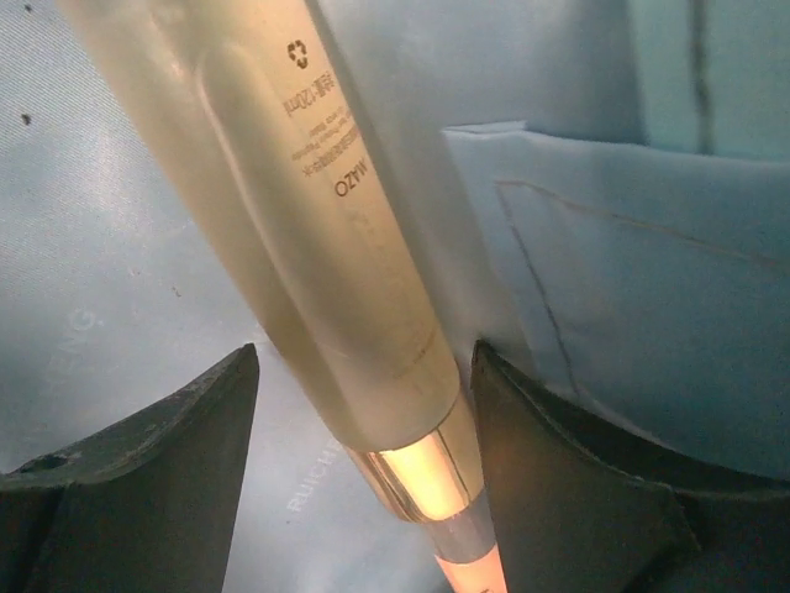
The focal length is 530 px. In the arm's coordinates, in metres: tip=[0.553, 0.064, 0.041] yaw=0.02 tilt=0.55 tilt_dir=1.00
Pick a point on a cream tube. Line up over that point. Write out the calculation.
Cream tube: pixel (299, 210)
Spot straight below the gripper: (364, 356)
Error right in the image ≈ -0.020 m
Error up in the image ≈ 0.048 m
Image right, in the arm's axes = (cos(yaw), sin(yaw)) = (cos(0.02), sin(0.02)) = (1.000, 0.020)
Image up, in the arm's axes = (-sin(yaw), cos(yaw)) = (-0.020, 1.000)
Move = error right · image right + error up · image up = -0.020 · (1.000, 0.020) + 0.048 · (-0.020, 1.000) = (-0.021, 0.048) m
Goal = tip + move = (0.553, 0.064) + (-0.021, 0.048) = (0.532, 0.112) m
Length of the move = √((-0.021)² + 0.048²) = 0.052 m
Already lined up (within 0.02 m)? 0.052 ≥ 0.02, so no
